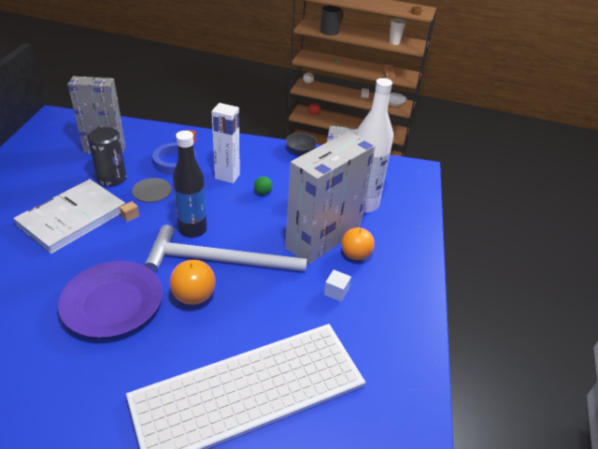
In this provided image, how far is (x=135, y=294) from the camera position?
3.337 ft

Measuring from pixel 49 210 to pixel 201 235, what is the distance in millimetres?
323

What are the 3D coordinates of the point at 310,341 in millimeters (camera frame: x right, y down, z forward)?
(20, 202, 944)

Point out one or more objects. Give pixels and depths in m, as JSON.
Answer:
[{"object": "bowl", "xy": [301, 143], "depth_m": 1.430}, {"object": "keyboard", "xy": [243, 392], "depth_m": 0.863}, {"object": "box", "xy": [327, 195], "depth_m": 1.017}]

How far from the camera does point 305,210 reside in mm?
1030

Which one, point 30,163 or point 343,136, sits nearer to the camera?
point 343,136

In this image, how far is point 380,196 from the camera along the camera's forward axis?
48.95 inches

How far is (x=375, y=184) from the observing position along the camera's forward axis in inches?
47.05

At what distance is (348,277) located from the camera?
103.8cm

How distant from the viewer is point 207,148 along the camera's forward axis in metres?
1.399

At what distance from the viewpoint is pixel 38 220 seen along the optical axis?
44.41 inches

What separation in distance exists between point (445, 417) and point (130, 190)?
82.0cm

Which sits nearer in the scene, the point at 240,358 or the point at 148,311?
the point at 240,358

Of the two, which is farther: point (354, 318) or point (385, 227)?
point (385, 227)

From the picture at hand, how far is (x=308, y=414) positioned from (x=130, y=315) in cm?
36.4

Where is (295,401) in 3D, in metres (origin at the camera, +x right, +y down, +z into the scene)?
(-0.005, 0.277, 0.860)

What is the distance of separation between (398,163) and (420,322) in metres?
0.514

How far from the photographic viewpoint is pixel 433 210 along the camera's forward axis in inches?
49.71
